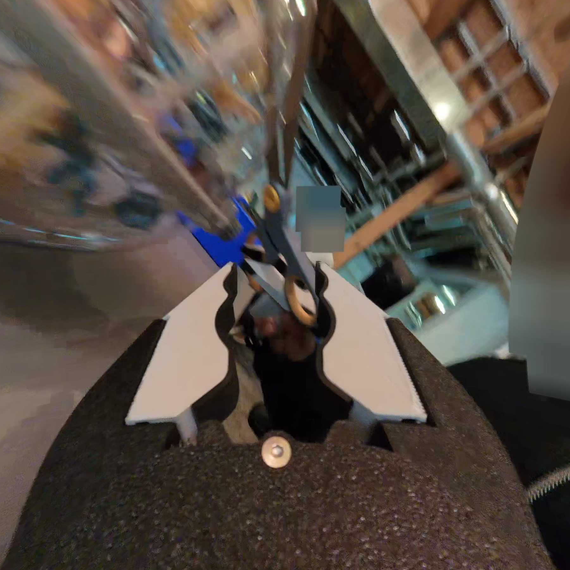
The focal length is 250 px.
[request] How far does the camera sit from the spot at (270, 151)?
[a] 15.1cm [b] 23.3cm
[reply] a
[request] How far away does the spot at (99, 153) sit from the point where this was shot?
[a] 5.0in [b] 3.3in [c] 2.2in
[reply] b
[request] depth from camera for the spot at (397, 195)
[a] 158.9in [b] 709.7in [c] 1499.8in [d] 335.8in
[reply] a
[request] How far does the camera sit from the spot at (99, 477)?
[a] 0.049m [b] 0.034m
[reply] a
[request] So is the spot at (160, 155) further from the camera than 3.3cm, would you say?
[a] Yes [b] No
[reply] a
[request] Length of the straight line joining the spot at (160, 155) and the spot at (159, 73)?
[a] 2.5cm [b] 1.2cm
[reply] a
